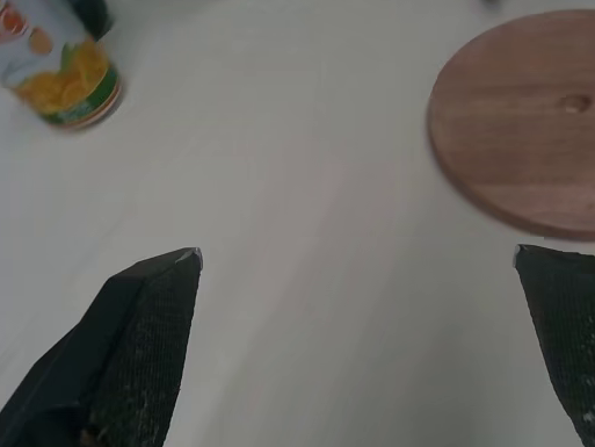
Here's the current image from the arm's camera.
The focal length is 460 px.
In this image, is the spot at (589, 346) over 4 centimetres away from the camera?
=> yes
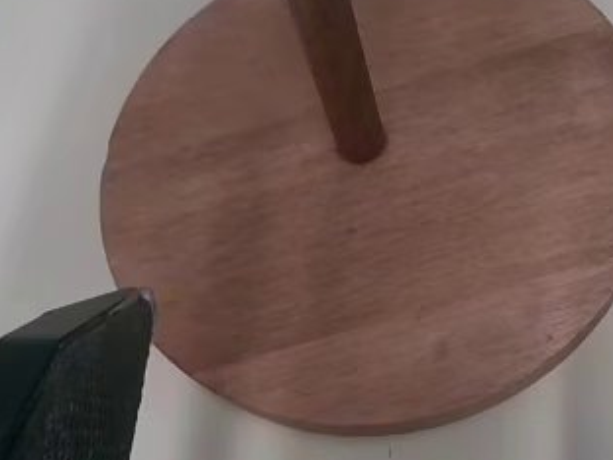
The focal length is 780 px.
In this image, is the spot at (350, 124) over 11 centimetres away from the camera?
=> yes
